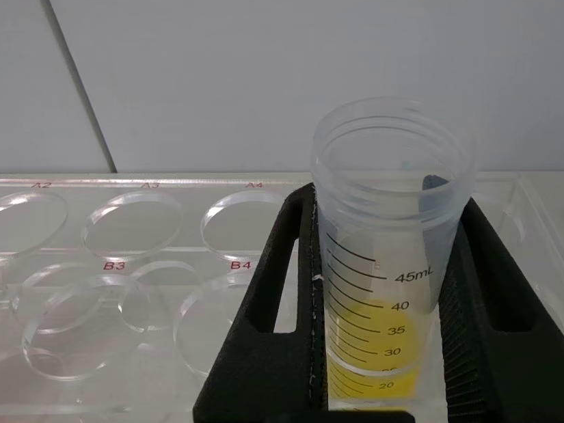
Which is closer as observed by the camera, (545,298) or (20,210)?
(545,298)

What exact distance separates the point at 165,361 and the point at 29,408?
0.156 ft

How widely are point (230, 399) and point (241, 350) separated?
0.012m

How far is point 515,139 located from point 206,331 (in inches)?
8.06

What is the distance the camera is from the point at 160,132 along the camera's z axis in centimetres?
26.8

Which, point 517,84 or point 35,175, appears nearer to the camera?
point 517,84

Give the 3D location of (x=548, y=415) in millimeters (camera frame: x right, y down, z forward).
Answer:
(47, 36, 72)

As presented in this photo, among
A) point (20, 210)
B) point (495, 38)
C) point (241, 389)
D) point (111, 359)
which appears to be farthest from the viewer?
point (20, 210)

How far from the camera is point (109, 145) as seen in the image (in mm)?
277

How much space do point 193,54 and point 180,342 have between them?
141 mm

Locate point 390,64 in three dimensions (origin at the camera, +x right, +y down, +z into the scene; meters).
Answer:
(0.057, -0.077, 0.228)

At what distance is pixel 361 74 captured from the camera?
9.19 inches

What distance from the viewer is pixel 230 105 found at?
25.2 centimetres

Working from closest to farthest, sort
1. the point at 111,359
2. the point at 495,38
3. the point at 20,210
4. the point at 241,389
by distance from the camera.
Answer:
the point at 241,389
the point at 111,359
the point at 495,38
the point at 20,210

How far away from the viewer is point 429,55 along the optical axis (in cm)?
22.3

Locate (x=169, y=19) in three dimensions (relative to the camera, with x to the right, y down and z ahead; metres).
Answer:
(-0.053, -0.093, 0.223)

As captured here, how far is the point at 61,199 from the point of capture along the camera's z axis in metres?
0.268

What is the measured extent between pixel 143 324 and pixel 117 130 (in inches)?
4.87

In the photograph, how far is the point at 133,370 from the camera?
182 millimetres

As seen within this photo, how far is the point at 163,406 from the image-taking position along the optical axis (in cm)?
16.8

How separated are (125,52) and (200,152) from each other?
0.067 m

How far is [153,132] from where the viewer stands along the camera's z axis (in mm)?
268
